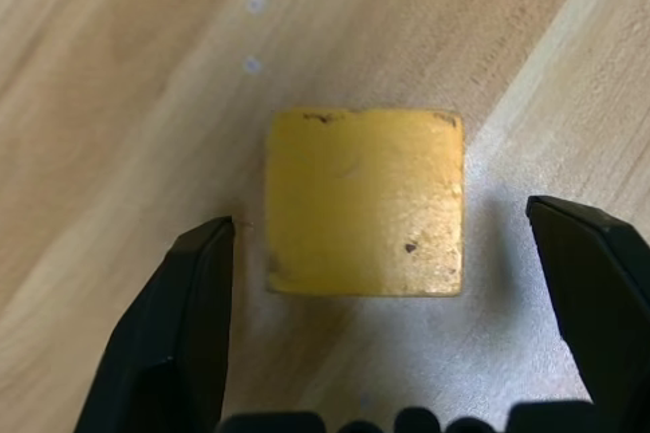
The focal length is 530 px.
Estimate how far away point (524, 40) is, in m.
0.146
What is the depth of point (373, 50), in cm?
14.7
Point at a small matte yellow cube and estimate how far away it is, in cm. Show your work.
Location: (365, 203)
Edges: (363, 110), (363, 296)
Apparent span = 296 - 110 = 186 px
Actual span ~ 4.2 cm
Depth = focal length * actual span / apparent span = 530 * 4.2 / 186 = 12.0 cm
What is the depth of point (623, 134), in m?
0.144
